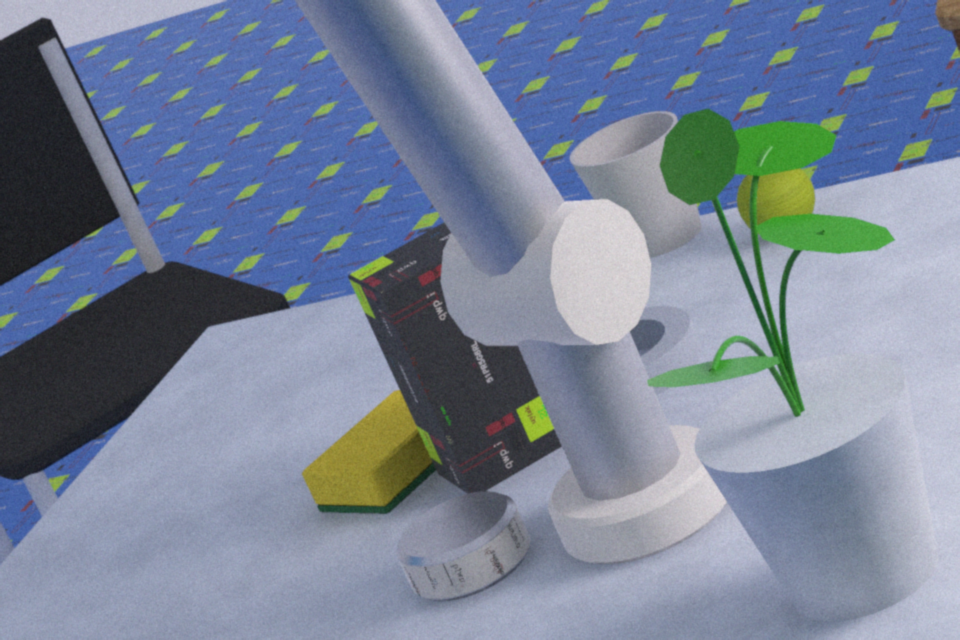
* **the sponge at (x=371, y=463) camera distance:** 2.0 m.
* **range to the spot at pixel (x=354, y=360):** 2.3 m.
* **sensor-to-can at (x=463, y=546) distance:** 1.8 m.
* **the box at (x=452, y=372)/the spot at pixel (x=334, y=279) closer to camera:** The box at (x=452, y=372).
* **depth at the spot at pixel (x=601, y=490):** 1.8 m.
* **the can at (x=463, y=546) to the sponge at (x=371, y=463) straight line:** 0.2 m.
* **the spot at pixel (x=881, y=21) vs the cup at (x=637, y=178) nearer:** The cup at (x=637, y=178).
* **the spot at pixel (x=643, y=209) depth:** 2.2 m.
